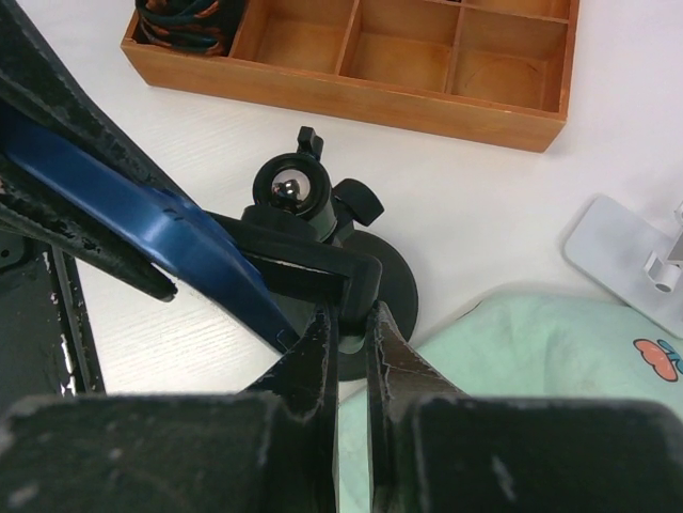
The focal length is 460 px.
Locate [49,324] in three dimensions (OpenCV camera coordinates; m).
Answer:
(-0.220, 0.051, 0.355)

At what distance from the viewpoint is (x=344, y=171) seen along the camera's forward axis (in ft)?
1.23

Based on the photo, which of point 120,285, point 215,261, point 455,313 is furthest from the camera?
point 120,285

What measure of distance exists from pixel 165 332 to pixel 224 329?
4.5cm

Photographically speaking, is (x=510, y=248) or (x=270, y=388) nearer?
(x=270, y=388)

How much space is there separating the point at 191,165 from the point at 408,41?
0.22 m

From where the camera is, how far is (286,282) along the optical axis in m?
0.14

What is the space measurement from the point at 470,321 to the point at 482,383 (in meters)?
0.04

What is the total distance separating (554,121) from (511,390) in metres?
0.19

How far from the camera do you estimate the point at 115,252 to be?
0.09 meters

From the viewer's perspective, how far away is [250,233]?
0.448 feet

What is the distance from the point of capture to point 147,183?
93mm

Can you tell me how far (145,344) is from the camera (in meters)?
0.35

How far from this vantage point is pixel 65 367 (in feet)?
1.14

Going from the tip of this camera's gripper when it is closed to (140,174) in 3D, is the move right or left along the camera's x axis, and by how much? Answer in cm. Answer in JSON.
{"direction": "left", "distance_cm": 4.4}

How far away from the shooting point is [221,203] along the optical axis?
0.38m

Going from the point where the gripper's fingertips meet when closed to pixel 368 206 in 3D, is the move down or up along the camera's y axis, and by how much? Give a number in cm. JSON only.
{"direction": "up", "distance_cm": 3.9}

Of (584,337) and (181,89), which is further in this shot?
(181,89)

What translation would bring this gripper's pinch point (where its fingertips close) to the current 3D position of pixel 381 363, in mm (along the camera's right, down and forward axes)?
(3, 4, -57)

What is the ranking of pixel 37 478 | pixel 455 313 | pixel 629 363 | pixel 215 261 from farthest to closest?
pixel 455 313 > pixel 629 363 > pixel 215 261 > pixel 37 478

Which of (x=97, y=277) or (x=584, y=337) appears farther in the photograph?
(x=97, y=277)

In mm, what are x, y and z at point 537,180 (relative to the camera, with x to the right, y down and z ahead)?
(158, -61, 365)

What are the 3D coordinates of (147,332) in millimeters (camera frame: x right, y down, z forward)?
(-145, 57, 351)

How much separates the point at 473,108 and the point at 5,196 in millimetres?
315

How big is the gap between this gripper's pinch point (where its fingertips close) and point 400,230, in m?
0.22

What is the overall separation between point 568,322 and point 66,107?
30.5 centimetres

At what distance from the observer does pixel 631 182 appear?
0.36 m
